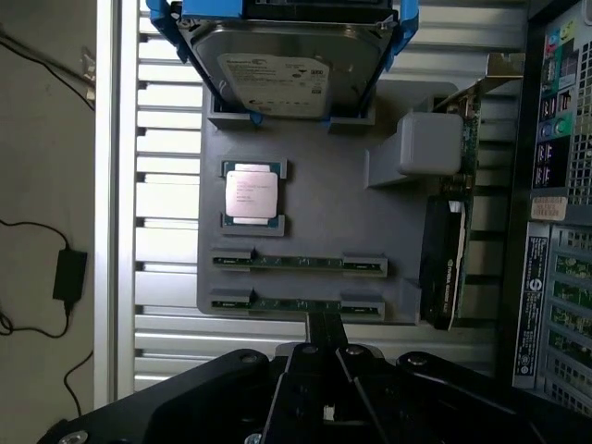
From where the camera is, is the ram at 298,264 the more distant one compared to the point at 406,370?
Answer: Yes.
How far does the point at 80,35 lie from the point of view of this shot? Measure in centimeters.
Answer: 120.3 centimeters.
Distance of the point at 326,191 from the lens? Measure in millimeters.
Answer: 311 millimeters.
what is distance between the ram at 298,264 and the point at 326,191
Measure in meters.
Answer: 0.066 meters.
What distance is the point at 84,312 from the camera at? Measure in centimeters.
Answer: 125.0 centimeters.
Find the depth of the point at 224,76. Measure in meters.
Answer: 0.217 meters.
